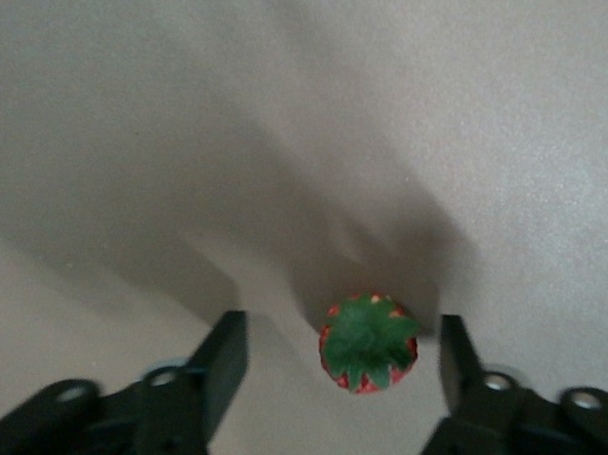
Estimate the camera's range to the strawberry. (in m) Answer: 0.149
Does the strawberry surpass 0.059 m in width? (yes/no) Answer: No.
